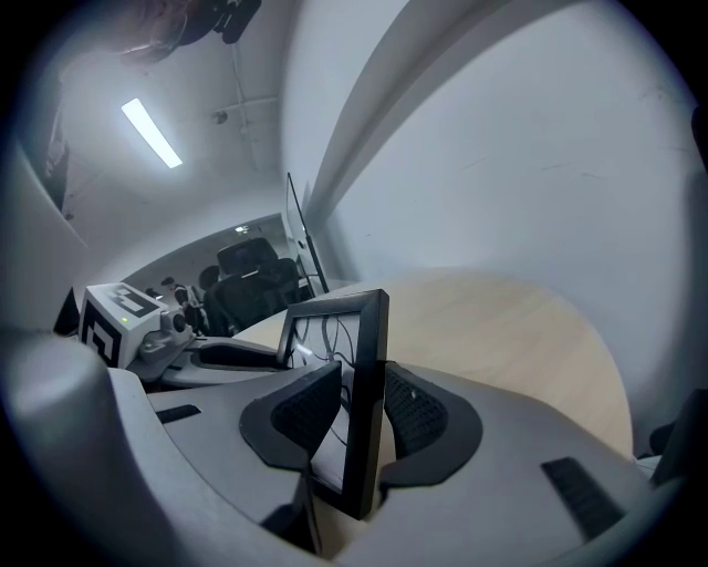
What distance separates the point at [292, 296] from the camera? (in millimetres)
roughly 987 millimetres
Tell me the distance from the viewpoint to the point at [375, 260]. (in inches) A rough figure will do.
roughly 43 inches
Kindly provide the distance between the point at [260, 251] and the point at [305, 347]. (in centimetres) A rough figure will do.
roughly 91 centimetres
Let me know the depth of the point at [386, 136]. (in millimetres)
roughly 596 millimetres
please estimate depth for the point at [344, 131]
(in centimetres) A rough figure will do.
roughly 66 centimetres
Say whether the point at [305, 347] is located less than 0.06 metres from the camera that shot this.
no
